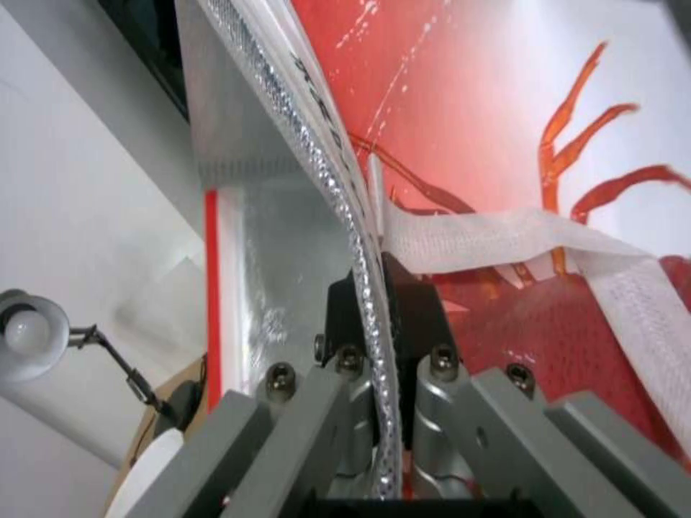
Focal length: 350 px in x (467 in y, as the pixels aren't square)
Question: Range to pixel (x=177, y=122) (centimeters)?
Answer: Around 86.6 cm

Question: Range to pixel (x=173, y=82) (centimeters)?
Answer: Around 72.6 cm

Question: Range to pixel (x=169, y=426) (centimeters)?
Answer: Around 84.4 cm

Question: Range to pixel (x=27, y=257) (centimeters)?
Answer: Around 85.9 cm

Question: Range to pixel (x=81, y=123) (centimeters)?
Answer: Around 69.5 cm

